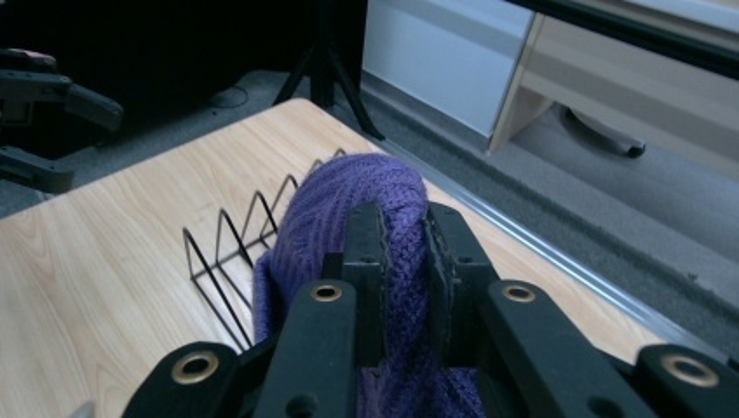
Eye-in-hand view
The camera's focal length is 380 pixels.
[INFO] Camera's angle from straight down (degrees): 43°
